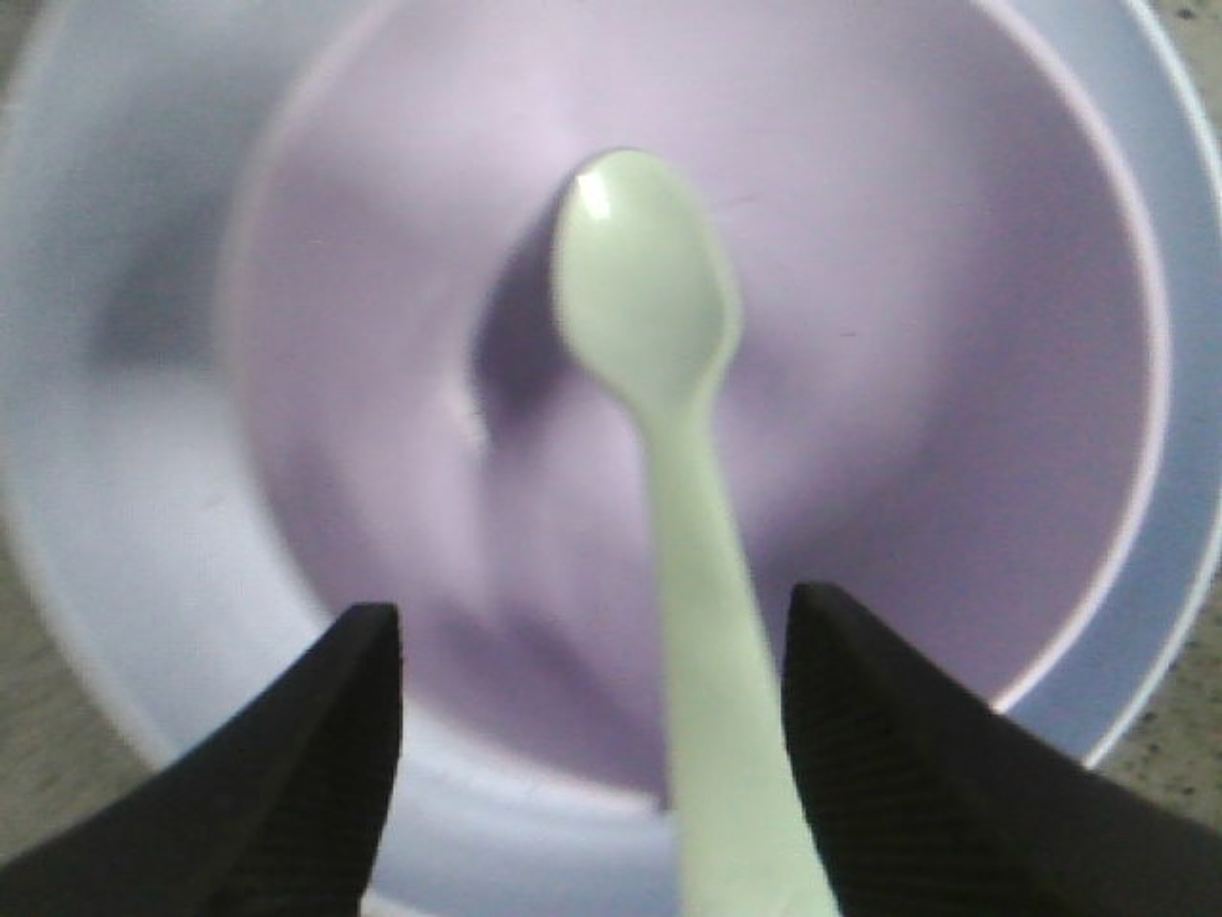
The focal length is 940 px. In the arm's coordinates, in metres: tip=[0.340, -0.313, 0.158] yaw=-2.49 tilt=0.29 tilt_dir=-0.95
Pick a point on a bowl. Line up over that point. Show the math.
Bowl: at (294, 396)
Where the gripper would land: (582, 547)
Offset right in the image ≈ -0.045 m
Offset up in the image ≈ 0.030 m
Image right, in the arm's axes = (cos(yaw), sin(yaw)) = (cos(-2.49), sin(-2.49)) = (-0.795, -0.606)
Image up, in the arm's axes = (-sin(yaw), cos(yaw)) = (0.606, -0.795)
Move = offset right * image right + offset up * image up = -0.045 * (-0.795, -0.606) + 0.030 * (0.606, -0.795) = (0.054, 0.003) m
Target = tip + move = (0.340, -0.313) + (0.054, 0.003) = (0.394, -0.310) m
Length of the move = sqrt(0.054^2 + 0.003^2) = 0.054 m
Lined up already (within 0.02 m)? 0.054 >= 0.02, so no
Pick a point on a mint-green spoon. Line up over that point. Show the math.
Mint-green spoon: at (642, 277)
Where the gripper would land: (582, 547)
Offset right in the image ≈ 0.010 m
Offset up in the image ≈ 0.051 m
Image right, in the arm's axes = (cos(yaw), sin(yaw)) = (cos(-2.49), sin(-2.49)) = (-0.795, -0.606)
Image up, in the arm's axes = (-sin(yaw), cos(yaw)) = (0.606, -0.795)
Move = offset right * image right + offset up * image up = 0.010 * (-0.795, -0.606) + 0.051 * (0.606, -0.795) = (0.023, -0.047) m
Target = tip + move = (0.340, -0.313) + (0.023, -0.047) = (0.363, -0.360) m
Length of the move = sqrt(0.023^2 + (-0.047)^2) = 0.052 m
Lined up already (within 0.02 m)? 0.052 >= 0.02, so no
